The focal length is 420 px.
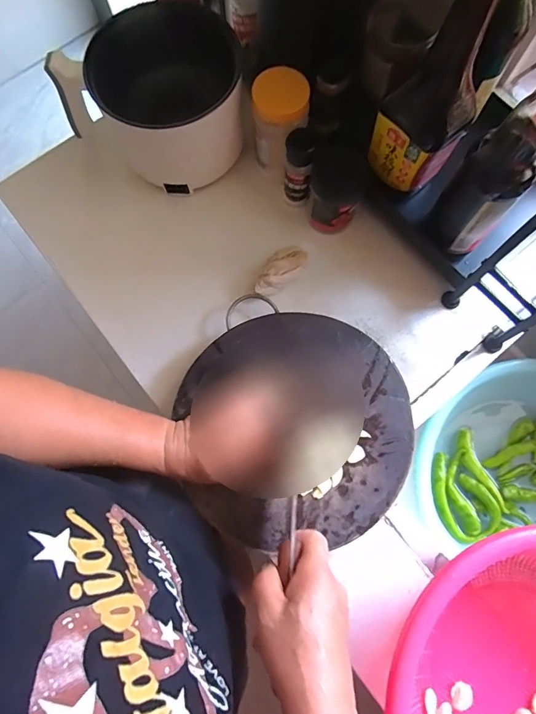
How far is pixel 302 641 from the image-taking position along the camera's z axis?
282 millimetres

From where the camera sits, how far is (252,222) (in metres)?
0.567

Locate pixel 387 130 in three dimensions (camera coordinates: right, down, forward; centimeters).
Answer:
(13.2, -25.0, 46.8)

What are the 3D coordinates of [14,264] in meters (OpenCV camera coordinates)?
(-0.889, -0.324, 1.487)

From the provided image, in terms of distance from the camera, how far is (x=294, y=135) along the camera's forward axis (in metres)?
0.484

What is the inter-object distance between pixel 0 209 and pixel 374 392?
5.427ft

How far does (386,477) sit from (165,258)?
386 millimetres

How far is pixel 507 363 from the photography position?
605mm

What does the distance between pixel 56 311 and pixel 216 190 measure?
1065 mm

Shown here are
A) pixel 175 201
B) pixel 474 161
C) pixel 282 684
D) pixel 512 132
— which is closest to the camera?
pixel 282 684

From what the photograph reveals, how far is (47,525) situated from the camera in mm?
221

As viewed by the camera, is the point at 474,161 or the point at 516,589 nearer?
the point at 474,161

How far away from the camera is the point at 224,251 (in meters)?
0.558

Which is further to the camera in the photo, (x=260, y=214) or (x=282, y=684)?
(x=260, y=214)

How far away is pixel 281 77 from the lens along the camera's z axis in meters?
0.467

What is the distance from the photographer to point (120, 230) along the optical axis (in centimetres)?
58.7

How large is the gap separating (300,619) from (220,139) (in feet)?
1.775

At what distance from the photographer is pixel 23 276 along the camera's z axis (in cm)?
145.0

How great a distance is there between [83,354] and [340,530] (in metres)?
1.219

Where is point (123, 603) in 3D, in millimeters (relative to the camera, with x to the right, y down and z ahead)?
(-78, 134, 230)

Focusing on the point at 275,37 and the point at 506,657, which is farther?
the point at 275,37

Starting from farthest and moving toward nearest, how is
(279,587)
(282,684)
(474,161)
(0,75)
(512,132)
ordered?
(0,75) > (474,161) > (512,132) > (279,587) > (282,684)

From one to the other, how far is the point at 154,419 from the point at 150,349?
0.458 feet
